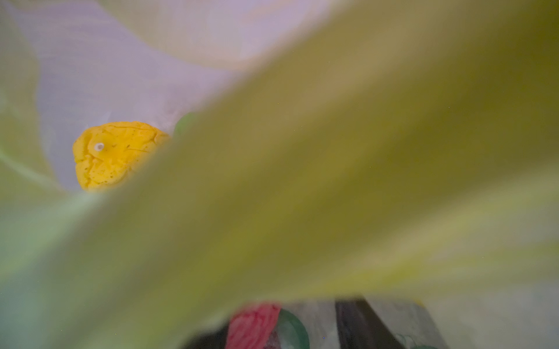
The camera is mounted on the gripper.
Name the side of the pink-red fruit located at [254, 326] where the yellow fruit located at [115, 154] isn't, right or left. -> Right
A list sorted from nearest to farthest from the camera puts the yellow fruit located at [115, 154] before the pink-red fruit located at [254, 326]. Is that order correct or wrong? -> Wrong
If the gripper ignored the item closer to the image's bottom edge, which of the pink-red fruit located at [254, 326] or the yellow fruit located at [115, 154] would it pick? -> The yellow fruit
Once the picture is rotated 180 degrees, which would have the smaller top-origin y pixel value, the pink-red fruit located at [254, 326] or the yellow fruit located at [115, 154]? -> The pink-red fruit
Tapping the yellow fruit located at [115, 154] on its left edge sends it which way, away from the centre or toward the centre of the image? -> Toward the centre
